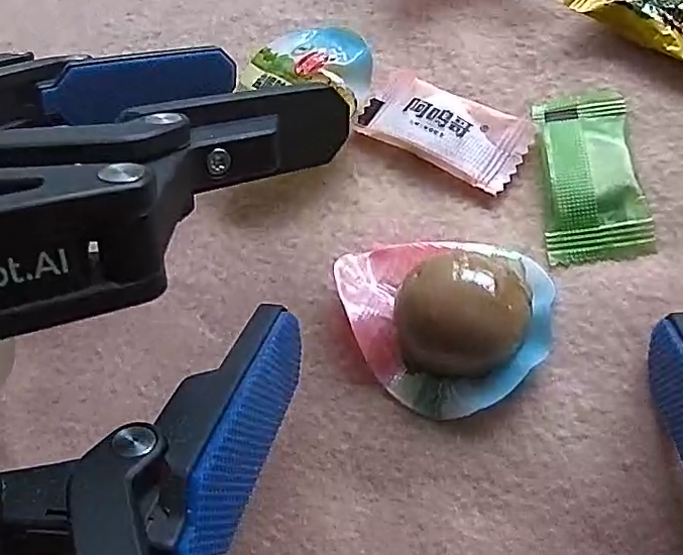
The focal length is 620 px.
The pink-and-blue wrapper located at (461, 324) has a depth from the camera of 119 millimeters.
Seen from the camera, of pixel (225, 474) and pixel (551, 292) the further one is pixel (551, 292).
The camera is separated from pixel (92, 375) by 169 millimeters.
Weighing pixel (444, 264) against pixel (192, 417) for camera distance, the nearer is pixel (192, 417).
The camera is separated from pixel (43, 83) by 149 millimeters.
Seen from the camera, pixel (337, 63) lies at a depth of 161 millimeters.
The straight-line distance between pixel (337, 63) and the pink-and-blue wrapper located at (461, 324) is 82 millimeters.
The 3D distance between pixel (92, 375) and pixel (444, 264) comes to 108 millimeters.
